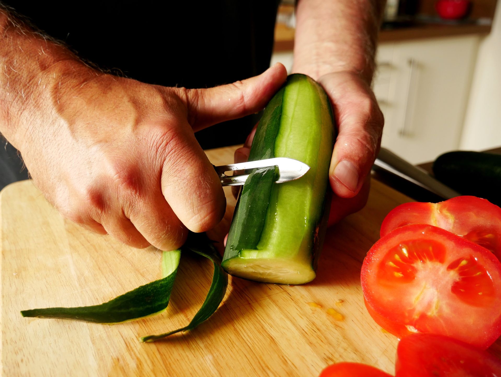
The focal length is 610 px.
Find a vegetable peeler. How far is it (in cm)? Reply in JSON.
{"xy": [282, 164], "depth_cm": 38.9}
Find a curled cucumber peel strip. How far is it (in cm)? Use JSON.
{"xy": [150, 294], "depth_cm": 37.3}
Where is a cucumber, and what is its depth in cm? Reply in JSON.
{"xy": [289, 200], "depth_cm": 38.3}
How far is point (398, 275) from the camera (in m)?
0.358
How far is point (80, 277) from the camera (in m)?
0.415
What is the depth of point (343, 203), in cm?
44.1
